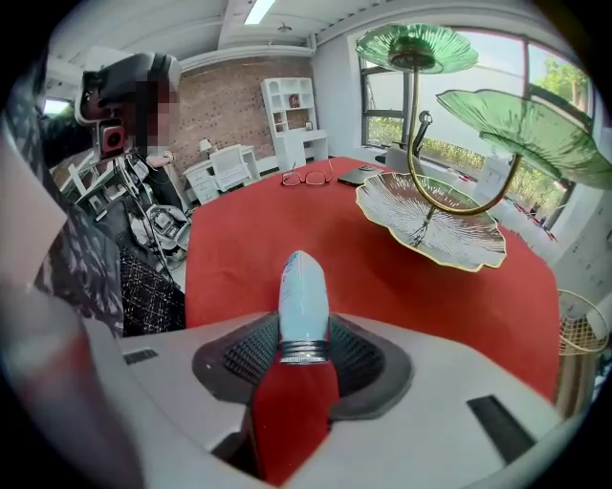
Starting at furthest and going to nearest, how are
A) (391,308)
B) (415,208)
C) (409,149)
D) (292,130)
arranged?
(292,130), (415,208), (409,149), (391,308)

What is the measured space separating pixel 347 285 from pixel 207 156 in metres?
3.39

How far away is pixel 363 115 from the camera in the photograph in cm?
225.5

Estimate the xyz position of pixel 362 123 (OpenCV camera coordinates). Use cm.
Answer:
(120.6, -249.4, 238.6)

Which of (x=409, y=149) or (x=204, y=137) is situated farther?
(x=204, y=137)

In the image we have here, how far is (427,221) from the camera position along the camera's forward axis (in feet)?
0.63

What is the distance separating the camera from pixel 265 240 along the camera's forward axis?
9.39 inches

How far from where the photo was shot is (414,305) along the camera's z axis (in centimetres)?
12.9

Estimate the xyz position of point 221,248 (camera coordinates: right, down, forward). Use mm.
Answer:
(-150, 10, 239)

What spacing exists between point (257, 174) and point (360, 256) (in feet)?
9.26

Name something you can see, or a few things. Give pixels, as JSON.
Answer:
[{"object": "light blue tube", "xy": [303, 297]}]

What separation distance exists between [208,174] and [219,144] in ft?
2.83

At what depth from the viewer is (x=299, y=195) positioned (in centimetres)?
33.9

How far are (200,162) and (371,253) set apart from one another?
3393 millimetres

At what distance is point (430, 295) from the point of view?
5.17 inches

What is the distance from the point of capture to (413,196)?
0.23 m

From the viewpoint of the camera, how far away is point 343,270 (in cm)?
17.7

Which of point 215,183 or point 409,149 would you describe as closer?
point 409,149
